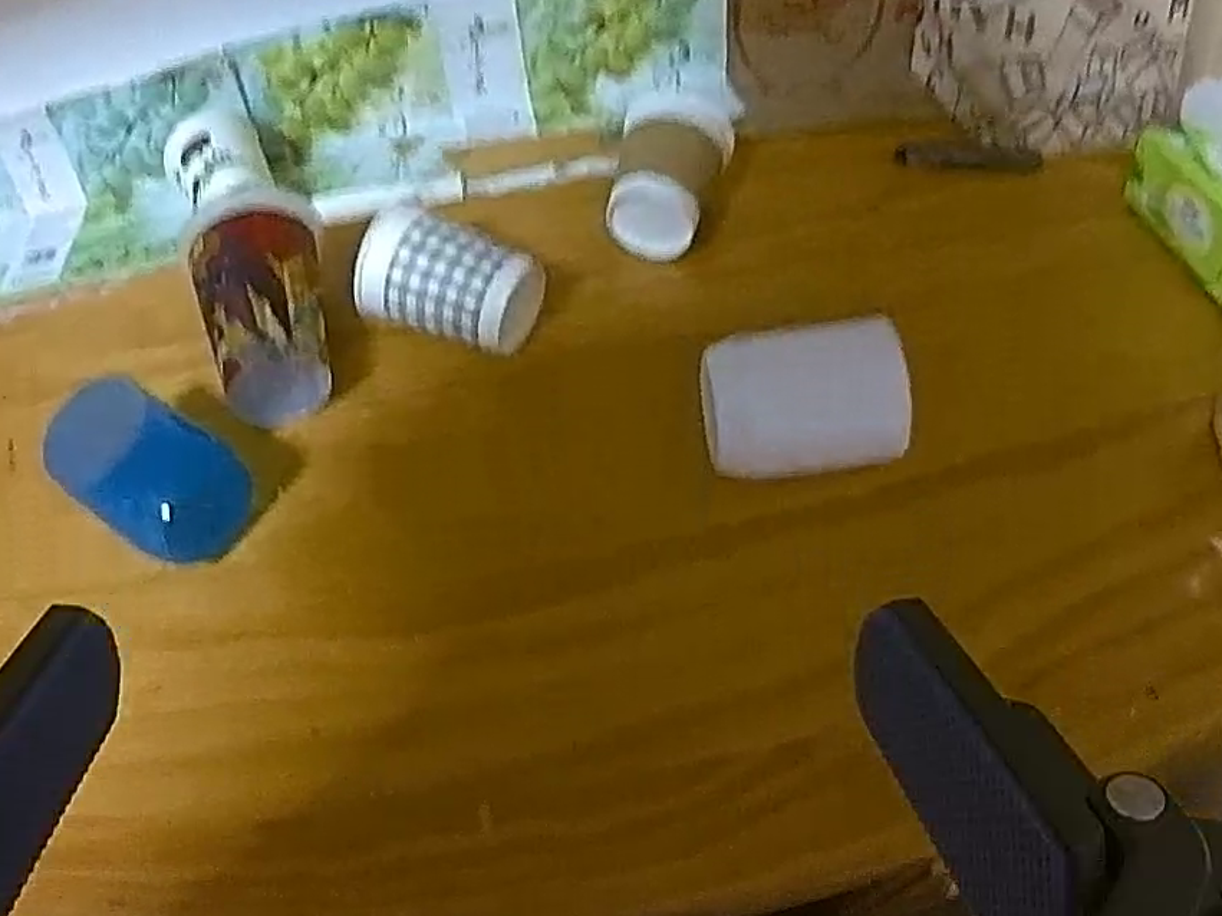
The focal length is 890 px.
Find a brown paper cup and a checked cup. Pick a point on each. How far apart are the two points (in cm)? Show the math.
Brown paper cup: pixel (665, 185), depth ≈ 48.4 cm
Checked cup: pixel (450, 279), depth ≈ 44.8 cm
Difference in the image plane ≈ 13.1 cm
Depth difference = 48.4 - 44.8 = 3.6 cm
Total distance = √(difference in the image plane² + depth difference²) = √(13.1² + 3.6²) = 13.6 cm
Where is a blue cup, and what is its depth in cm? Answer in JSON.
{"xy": [151, 468], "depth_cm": 38.3}
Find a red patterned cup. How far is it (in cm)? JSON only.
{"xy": [259, 318], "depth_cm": 43.5}
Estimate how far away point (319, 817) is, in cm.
31.2
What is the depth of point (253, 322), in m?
0.433
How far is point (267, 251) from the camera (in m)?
0.458
